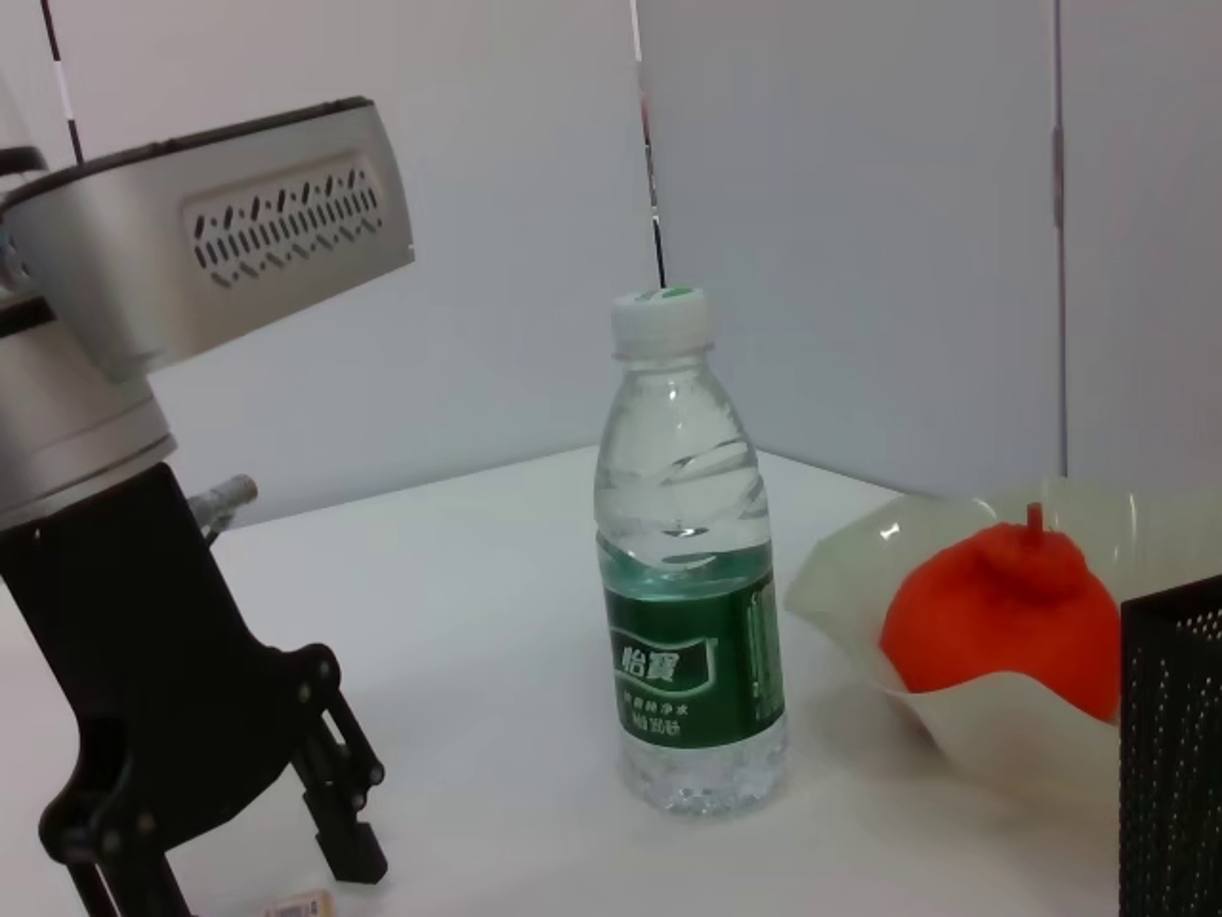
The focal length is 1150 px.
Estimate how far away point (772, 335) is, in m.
0.820
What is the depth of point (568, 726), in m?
0.481
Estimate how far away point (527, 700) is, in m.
0.509
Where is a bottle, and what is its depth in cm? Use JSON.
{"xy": [692, 574], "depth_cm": 37.8}
